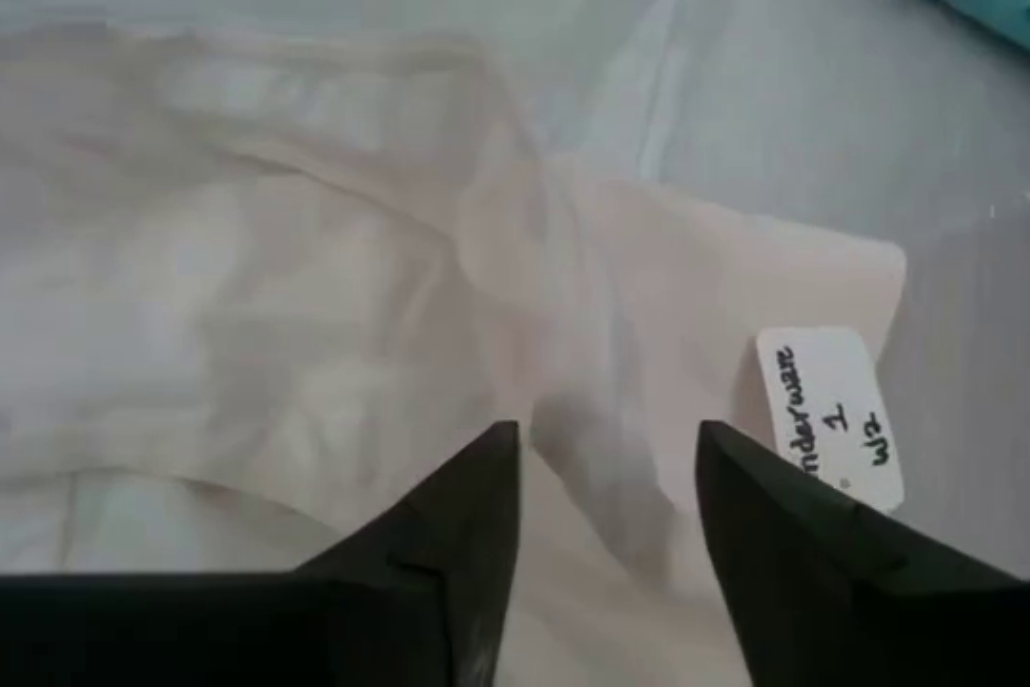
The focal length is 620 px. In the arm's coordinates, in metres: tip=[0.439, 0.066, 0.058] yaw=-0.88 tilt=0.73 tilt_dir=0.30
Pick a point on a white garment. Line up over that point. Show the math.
White garment: at (279, 273)
Going straight down, the gripper lands at: (520, 479)
Error right in the image ≈ -0.063 m
Error up in the image ≈ 0.047 m
Image right, in the arm's axes = (cos(yaw), sin(yaw)) = (cos(-0.88), sin(-0.88)) = (0.637, -0.771)
Image up, in the arm's axes = (-sin(yaw), cos(yaw)) = (0.771, 0.637)
Move = error right * image right + error up * image up = -0.063 * (0.637, -0.771) + 0.047 * (0.771, 0.637) = (-0.004, 0.079) m
Target = tip + move = (0.439, 0.066) + (-0.004, 0.079) = (0.435, 0.145) m
Distance to move = sqrt((-0.004)^2 + 0.079^2) = 0.079 m
Already lined up (within 0.02 m)? 0.079 >= 0.02, so no
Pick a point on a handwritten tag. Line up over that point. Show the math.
Handwritten tag: at (824, 399)
Going straight down, the gripper lands at: (520, 479)
Error right in the image ≈ 0.078 m
Error up in the image ≈ 0.022 m
Image right, in the arm's axes = (cos(yaw), sin(yaw)) = (cos(-0.88), sin(-0.88)) = (0.637, -0.771)
Image up, in the arm's axes = (-sin(yaw), cos(yaw)) = (0.771, 0.637)
Move = error right * image right + error up * image up = 0.078 * (0.637, -0.771) + 0.022 * (0.771, 0.637) = (0.067, -0.046) m
Target = tip + move = (0.439, 0.066) + (0.067, -0.046) = (0.506, 0.020) m
Distance to move = sqrt(0.067^2 + (-0.046)^2) = 0.081 m
Already lined up (within 0.02 m)? 0.081 >= 0.02, so no
